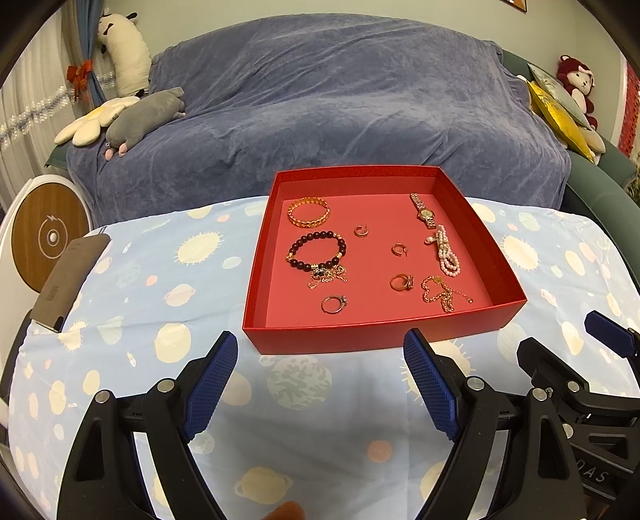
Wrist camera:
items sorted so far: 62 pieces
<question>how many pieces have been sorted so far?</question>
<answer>62 pieces have been sorted so far.</answer>
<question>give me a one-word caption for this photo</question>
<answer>jewelry</answer>
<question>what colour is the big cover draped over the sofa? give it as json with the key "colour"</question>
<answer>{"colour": "greyish blue"}</answer>
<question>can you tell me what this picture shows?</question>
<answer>black gripper arms with blue pads reach toward an open tray of jewelry on a patterned tablecloth, with a covered sofa and plush toys behind.</answer>
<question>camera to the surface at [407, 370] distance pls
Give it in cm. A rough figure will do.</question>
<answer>19 cm.</answer>
